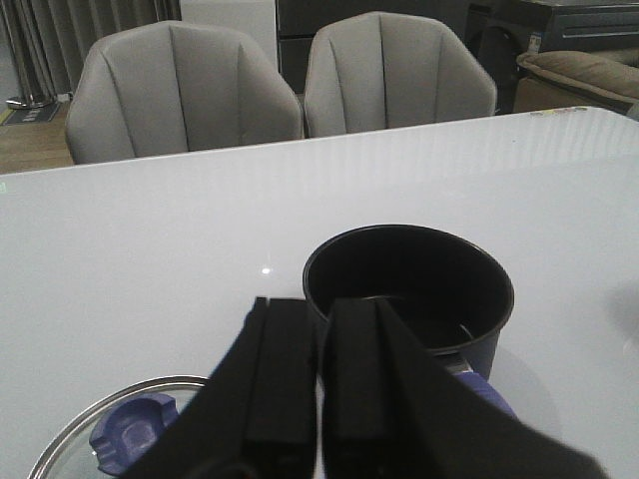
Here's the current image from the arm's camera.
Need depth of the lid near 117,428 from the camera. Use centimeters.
33.3 cm.
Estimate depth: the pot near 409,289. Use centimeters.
51.1 cm.
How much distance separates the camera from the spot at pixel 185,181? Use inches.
31.3 in.
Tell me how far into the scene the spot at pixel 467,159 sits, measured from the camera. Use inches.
34.1 in.
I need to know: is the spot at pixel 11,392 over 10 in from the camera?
Yes.
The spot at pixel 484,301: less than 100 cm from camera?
Yes.
